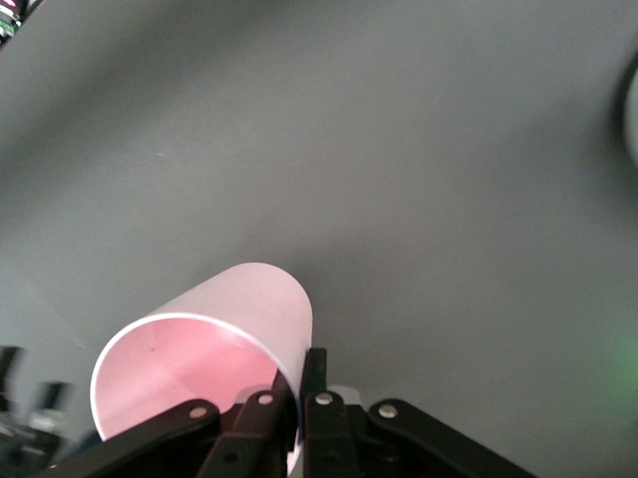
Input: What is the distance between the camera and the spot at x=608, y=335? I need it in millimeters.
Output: 597 millimeters.
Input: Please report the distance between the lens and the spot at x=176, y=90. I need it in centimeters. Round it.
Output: 54 centimeters.
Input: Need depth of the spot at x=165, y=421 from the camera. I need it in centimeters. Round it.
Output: 11 centimeters.
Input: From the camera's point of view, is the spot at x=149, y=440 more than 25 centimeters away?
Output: No.
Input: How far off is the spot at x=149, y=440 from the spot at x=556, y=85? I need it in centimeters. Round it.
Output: 57 centimeters.
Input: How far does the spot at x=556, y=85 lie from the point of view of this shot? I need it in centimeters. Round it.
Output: 48 centimeters.
